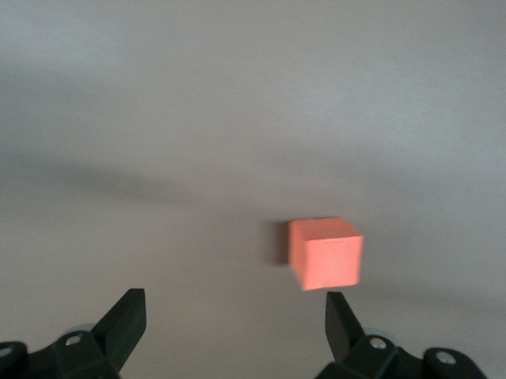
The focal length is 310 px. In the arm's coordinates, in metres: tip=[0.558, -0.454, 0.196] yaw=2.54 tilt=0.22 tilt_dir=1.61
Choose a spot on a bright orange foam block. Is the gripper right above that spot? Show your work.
Bright orange foam block: at (326, 245)
Going straight down, the gripper lands at: (224, 204)
Offset right in the picture ≈ 0.101 m
Offset up in the picture ≈ -0.032 m
Picture right, in the arm's axes = (cos(yaw), sin(yaw)) = (cos(2.54), sin(2.54)) = (-0.824, 0.566)
Picture up, in the arm's axes = (-sin(yaw), cos(yaw)) = (-0.566, -0.824)
Move = offset right × picture right + offset up × picture up = 0.101 × (-0.824, 0.566) + (-0.032) × (-0.566, -0.824) = (-0.065, 0.084) m
New position = tip + move = (0.558, -0.454) + (-0.065, 0.084) = (0.493, -0.370) m
Length of the move = √((-0.065)² + 0.084²) = 0.106 m
Lined up (within 0.02 m)? 0.106 ≥ 0.02, so no
